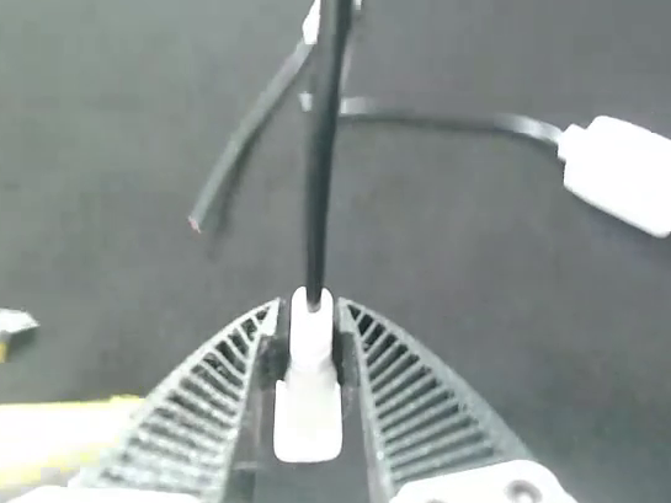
[request] Range to the surface at column 275, row 176?
(A) 56.2 centimeters (B) 26.6 centimeters
[reply] B
[request] Calculate the distance from the surface at column 121, row 492 to the surface at column 496, row 9.
(A) 16.3 centimeters (B) 29.7 centimeters
[reply] B
[request] how far between the surface at column 21, row 127 and the surface at column 144, row 421
(A) 12.3 centimeters (B) 26.2 centimeters (C) 5.8 centimeters (D) 2.7 centimeters
[reply] B
[request] distance camera the surface at column 496, row 9
(A) 21.1 centimeters (B) 29.7 centimeters
[reply] B
[request] depth check: the surface at column 408, row 388 vs the surface at column 121, row 492, which is farther
(A) the surface at column 121, row 492 (B) the surface at column 408, row 388
[reply] B
